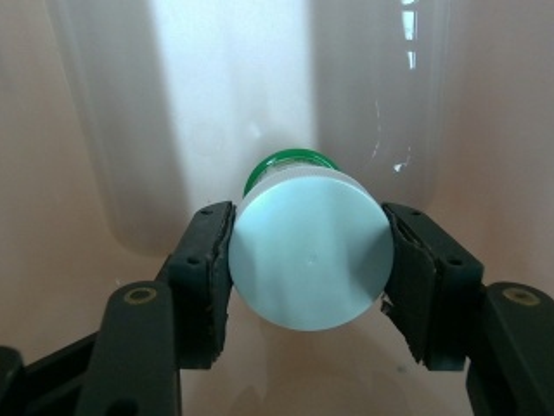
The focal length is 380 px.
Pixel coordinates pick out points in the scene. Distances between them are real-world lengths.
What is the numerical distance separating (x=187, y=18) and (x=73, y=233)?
99mm

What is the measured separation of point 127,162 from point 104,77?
32 millimetres

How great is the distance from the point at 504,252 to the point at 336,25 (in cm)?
13.4

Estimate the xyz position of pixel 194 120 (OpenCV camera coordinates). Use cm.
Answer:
(-3.2, -3.4, 14.6)

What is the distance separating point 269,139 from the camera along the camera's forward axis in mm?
151

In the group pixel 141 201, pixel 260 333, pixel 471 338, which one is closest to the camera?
pixel 471 338

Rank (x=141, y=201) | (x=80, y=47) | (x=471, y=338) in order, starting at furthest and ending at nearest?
(x=141, y=201), (x=80, y=47), (x=471, y=338)

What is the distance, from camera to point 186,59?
138 millimetres

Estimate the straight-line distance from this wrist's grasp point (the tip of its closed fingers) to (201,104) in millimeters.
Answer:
67

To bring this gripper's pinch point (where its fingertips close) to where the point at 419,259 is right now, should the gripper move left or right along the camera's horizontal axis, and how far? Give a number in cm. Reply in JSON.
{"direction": "right", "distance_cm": 2.2}

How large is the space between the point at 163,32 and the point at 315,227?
9.7 centimetres

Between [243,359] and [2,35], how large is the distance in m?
0.172

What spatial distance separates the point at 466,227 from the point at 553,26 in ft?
0.287

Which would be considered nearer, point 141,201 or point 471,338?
point 471,338

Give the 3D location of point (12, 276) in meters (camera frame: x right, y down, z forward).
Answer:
(-0.117, 0.030, 0.165)

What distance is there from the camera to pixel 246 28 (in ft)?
0.448

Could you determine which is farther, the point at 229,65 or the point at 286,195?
the point at 229,65

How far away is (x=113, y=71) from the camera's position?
0.452 ft

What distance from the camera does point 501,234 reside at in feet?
0.593

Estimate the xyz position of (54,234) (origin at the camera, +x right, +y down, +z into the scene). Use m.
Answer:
(-0.095, 0.011, 0.158)

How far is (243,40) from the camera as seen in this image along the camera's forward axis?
138mm

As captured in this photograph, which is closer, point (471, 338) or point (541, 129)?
point (471, 338)

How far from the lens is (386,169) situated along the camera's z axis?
160mm

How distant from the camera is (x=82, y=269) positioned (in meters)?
0.167

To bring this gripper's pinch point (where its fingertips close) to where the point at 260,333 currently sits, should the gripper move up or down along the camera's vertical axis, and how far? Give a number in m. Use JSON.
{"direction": "down", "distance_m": 0.057}

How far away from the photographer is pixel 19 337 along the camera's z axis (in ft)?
0.582

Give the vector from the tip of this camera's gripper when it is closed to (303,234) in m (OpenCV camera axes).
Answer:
(-0.001, 0.000, -0.025)
